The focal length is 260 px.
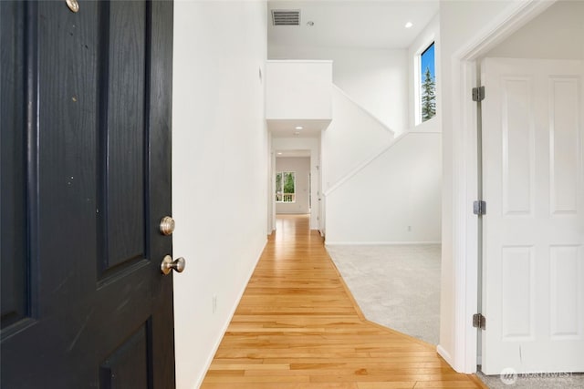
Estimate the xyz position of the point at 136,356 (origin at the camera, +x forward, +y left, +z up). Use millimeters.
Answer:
(707, 427, -446)

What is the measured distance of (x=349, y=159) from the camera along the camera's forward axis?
670cm

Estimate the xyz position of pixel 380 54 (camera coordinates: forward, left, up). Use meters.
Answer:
(8.22, -2.84, 4.49)

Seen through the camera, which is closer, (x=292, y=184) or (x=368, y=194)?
(x=368, y=194)

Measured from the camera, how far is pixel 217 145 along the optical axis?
1864 mm

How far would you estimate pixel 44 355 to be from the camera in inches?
17.1

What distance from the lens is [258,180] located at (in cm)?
427

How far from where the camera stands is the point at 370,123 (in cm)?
666

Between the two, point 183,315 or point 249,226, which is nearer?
point 183,315

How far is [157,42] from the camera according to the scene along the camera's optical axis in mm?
814

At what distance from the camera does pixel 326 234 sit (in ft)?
17.4

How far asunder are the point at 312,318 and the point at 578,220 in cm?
196

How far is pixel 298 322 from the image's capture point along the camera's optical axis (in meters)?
2.20

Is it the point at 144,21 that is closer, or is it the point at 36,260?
the point at 36,260

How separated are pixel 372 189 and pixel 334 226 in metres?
1.10

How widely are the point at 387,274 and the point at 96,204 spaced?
355cm

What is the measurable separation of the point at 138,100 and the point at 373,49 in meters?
9.19

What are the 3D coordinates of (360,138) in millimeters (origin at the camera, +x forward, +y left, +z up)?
(6668, -1785, 1442)

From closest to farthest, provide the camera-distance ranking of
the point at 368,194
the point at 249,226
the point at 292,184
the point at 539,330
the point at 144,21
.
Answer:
the point at 144,21, the point at 539,330, the point at 249,226, the point at 368,194, the point at 292,184

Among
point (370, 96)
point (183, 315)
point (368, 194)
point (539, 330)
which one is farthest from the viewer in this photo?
point (370, 96)

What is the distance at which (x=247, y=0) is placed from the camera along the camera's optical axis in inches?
126

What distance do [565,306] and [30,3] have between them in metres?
2.61

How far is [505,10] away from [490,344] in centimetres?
188
